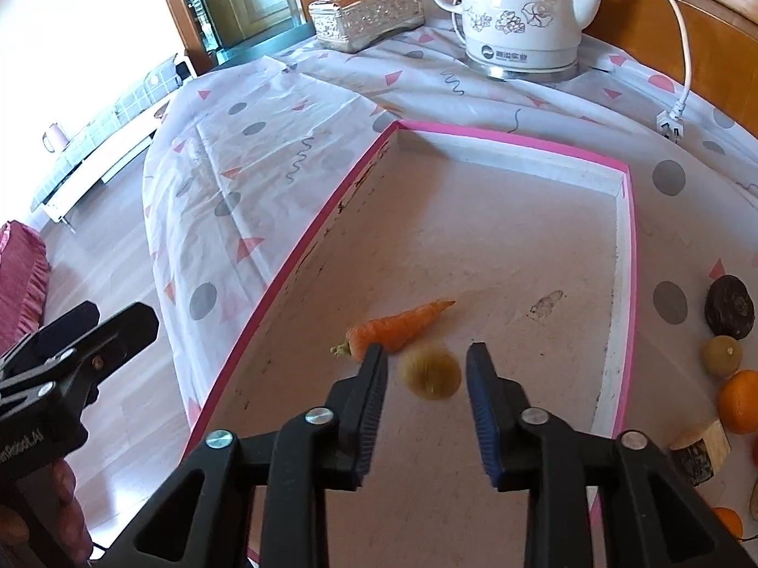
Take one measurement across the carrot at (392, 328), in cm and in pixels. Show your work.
True size ≈ 1.8 cm
Opposite edges: (389, 316), (399, 349)
Apparent size = sqrt((399 - 389)^2 + (349 - 316)^2) = 34 px
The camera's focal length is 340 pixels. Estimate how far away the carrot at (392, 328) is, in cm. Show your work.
Depth = focal length * true size / apparent size = 340 * 1.8 / 34 = 18.0 cm
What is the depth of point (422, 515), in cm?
12.7
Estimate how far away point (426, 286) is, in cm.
19.9
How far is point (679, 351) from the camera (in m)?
0.16
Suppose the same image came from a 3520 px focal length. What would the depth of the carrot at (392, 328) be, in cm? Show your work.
Depth = focal length * true size / apparent size = 3520 * 1.8 / 34 = 186.4 cm
